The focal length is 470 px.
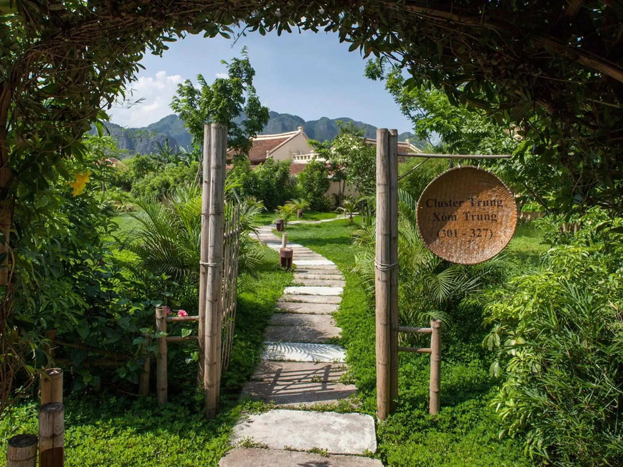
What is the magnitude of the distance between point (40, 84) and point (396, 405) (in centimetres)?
331

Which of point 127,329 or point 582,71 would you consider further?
point 127,329

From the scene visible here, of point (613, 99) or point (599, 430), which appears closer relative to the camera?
point (613, 99)

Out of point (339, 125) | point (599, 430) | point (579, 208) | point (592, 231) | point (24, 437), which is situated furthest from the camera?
point (339, 125)

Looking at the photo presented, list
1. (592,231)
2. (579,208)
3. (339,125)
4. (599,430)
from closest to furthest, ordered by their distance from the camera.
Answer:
(579,208)
(599,430)
(592,231)
(339,125)

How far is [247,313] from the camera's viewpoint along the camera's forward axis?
6.18 m

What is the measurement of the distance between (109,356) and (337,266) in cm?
673

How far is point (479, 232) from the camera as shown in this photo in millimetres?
3611

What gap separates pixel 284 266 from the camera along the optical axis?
9461 mm

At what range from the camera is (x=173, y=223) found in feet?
17.7

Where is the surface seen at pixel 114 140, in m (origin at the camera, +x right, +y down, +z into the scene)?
(-2.03, -0.96, 4.88)

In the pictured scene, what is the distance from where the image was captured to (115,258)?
13.4ft

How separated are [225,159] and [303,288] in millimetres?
4739

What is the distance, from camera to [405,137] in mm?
40125

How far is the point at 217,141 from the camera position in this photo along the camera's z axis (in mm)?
3594

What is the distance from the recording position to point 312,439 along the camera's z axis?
11.0 feet

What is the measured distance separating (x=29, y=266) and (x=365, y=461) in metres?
2.40

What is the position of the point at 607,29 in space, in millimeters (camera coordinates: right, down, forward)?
(978, -676, 1566)

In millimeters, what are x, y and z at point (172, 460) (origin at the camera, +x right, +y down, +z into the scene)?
(-888, 1457, 3033)

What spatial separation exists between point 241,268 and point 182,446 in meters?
2.97

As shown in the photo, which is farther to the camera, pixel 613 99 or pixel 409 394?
pixel 409 394

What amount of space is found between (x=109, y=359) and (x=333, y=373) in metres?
1.99

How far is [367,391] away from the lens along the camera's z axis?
13.4 ft
